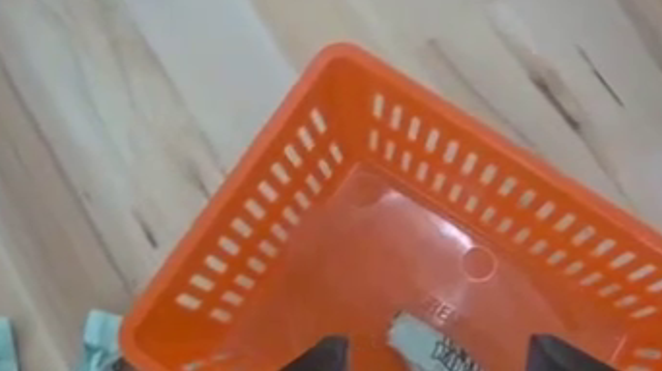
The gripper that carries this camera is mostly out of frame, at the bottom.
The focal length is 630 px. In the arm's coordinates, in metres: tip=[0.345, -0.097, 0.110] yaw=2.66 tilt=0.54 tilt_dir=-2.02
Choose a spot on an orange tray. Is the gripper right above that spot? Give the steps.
Orange tray: at (242, 248)
Where the gripper would land: (419, 362)
Gap right in the picture: about -0.057 m
Gap up in the picture: about 0.036 m
Picture right, in the arm's axes = (cos(yaw), sin(yaw)) = (cos(2.66), sin(2.66)) = (-0.886, 0.463)
Picture up, in the arm's axes = (-sin(yaw), cos(yaw)) = (-0.463, -0.886)
Move = gap right * picture right + gap up * picture up = -0.057 * (-0.886, 0.463) + 0.036 * (-0.463, -0.886) = (0.034, -0.058) m
Goal = tip + move = (0.345, -0.097) + (0.034, -0.058) = (0.379, -0.155) m
Length of the move = sqrt(0.034^2 + (-0.058)^2) = 0.067 m
Lined up (within 0.02 m)? 0.067 >= 0.02, so no
